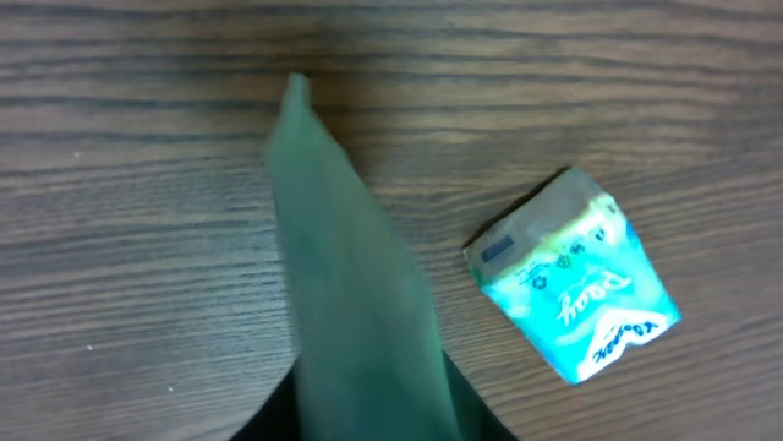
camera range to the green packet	133 mm
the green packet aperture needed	51 mm
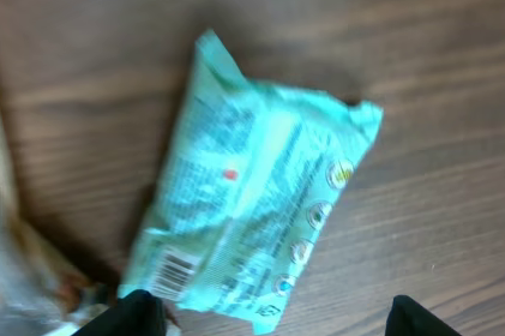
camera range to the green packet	153 mm
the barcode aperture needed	15 mm
